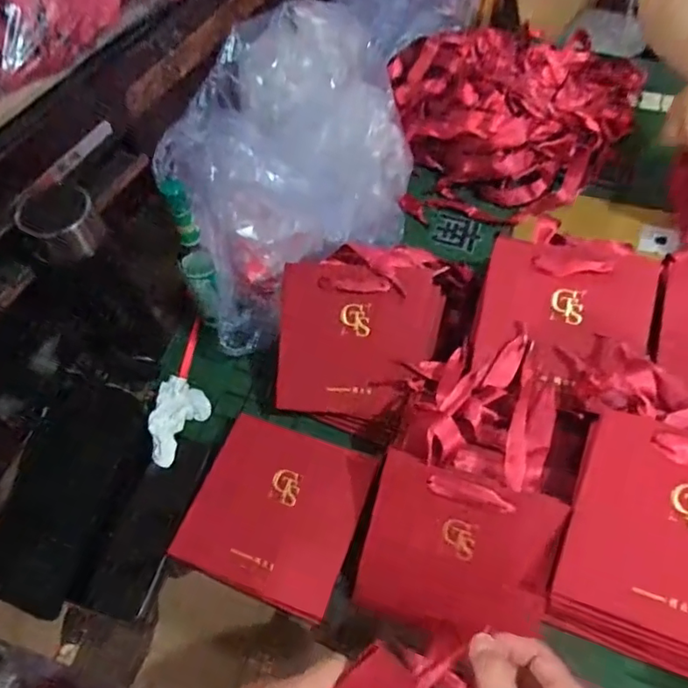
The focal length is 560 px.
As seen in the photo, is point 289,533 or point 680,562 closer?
point 680,562

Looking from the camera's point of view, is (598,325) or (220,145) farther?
(220,145)

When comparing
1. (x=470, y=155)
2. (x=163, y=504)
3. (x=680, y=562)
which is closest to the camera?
(x=680, y=562)

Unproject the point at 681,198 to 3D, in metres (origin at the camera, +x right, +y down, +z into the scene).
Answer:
(0.384, -0.165, 0.658)

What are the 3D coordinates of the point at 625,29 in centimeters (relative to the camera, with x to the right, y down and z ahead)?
(51.7, -57.9, 107.1)

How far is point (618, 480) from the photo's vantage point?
0.40 meters

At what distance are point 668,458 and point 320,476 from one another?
0.26 meters

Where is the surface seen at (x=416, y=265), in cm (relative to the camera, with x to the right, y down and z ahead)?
(6.7, -7.2, 52.4)

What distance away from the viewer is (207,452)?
521mm

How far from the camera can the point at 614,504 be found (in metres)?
0.40

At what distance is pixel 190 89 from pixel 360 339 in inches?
12.54

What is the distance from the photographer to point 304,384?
1.742 ft

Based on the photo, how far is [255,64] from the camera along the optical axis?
57.1 cm

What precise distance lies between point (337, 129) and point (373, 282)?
0.18m

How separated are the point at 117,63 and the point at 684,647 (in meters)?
0.63

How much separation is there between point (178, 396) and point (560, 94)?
58.4cm

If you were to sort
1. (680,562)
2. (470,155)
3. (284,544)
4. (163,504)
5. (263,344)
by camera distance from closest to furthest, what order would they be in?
(680,562), (284,544), (163,504), (263,344), (470,155)

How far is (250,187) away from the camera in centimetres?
53.8

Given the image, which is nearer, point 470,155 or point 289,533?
point 289,533

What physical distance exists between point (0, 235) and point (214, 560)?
1.011ft

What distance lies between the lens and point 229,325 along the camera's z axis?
54.4 centimetres

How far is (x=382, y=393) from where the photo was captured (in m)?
0.53

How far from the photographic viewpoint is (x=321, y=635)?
43.1 cm
